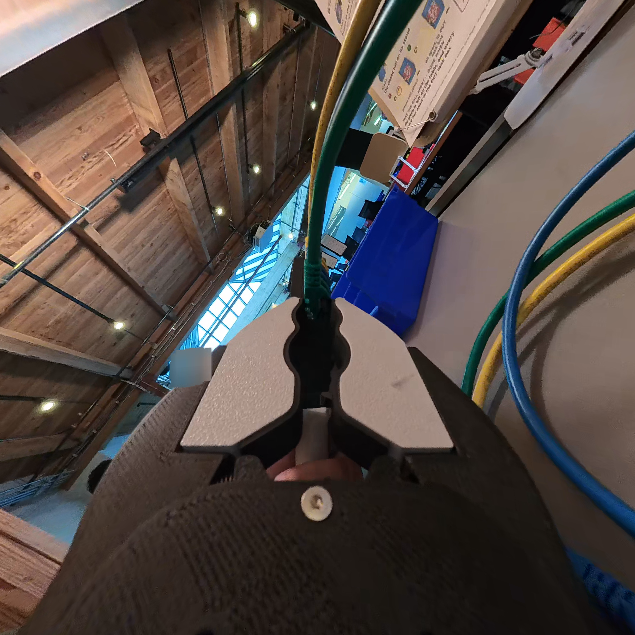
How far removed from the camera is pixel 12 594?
480 mm

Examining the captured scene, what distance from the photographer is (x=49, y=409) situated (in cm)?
358.2

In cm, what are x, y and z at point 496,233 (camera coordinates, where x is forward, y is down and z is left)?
(25.0, -7.9, -16.9)

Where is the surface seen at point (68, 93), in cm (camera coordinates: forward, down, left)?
(217.0, -182.5, 203.0)

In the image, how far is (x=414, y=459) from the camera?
6.2cm

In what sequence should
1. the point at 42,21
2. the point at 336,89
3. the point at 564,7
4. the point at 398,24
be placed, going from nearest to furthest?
the point at 398,24
the point at 336,89
the point at 42,21
the point at 564,7

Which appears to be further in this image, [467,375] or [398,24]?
[467,375]

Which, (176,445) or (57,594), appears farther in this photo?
(176,445)

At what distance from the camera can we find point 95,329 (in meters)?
3.81

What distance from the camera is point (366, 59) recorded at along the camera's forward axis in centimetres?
6.8

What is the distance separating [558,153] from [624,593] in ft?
0.94

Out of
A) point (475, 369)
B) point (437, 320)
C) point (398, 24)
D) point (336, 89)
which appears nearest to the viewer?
point (398, 24)

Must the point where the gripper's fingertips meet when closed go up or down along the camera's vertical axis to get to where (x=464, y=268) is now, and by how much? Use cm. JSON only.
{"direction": "up", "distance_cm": 4.3}

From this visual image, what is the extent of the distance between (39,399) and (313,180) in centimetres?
511.7

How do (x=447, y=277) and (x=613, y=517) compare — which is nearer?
(x=613, y=517)

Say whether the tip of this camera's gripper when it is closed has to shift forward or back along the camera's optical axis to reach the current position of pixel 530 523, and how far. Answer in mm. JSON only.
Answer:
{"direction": "back", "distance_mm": 94}

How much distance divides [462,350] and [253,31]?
523.4cm

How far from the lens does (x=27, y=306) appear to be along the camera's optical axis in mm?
2764

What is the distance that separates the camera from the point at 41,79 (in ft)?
6.50

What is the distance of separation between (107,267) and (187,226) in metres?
1.36

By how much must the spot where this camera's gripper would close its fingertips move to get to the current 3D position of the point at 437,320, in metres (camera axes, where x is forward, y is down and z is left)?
(0.129, 0.011, -0.123)

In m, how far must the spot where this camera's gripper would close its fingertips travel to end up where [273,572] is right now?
0.11

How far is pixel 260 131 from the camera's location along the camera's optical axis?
4970mm

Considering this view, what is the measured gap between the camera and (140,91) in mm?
2470

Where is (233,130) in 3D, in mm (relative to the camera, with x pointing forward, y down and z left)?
(3853, -2705, 1208)

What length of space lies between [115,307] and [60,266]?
115.7 centimetres

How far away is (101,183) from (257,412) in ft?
12.53
